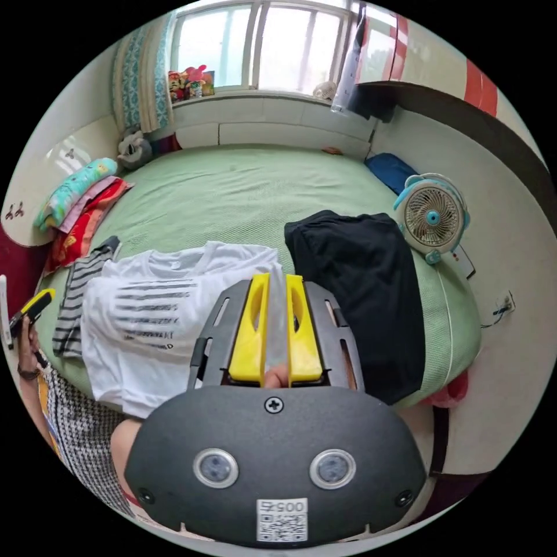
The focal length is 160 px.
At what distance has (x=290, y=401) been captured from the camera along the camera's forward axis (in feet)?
0.149

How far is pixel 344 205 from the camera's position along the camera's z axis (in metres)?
0.548

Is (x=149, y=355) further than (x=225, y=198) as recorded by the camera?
No

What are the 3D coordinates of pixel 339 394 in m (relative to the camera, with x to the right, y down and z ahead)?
(0.021, 0.039, 0.046)

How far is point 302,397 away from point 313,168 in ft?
3.178

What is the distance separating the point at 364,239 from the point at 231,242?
1.018 feet

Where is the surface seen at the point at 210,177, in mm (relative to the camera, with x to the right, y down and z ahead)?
(-317, -480, 612)

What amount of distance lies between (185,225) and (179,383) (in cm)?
41.1

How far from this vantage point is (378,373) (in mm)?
174

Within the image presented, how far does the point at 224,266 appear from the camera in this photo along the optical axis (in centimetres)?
35.9

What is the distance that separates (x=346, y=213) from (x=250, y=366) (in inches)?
23.16

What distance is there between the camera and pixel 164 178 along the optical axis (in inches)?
23.93

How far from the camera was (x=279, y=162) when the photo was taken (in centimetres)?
75.9

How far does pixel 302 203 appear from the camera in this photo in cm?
51.7

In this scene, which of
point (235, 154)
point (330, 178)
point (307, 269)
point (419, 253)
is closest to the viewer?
point (307, 269)

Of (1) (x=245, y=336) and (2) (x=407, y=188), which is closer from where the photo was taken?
(1) (x=245, y=336)

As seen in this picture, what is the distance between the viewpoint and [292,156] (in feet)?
2.729

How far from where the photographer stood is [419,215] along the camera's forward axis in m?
0.389

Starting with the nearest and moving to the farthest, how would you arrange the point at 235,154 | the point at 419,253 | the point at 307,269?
1. the point at 307,269
2. the point at 419,253
3. the point at 235,154

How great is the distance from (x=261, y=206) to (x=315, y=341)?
503 mm

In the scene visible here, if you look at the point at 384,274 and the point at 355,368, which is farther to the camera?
the point at 384,274

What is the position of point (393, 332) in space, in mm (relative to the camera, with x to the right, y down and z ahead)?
(168, 73, 200)

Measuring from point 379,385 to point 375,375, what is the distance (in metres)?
0.022
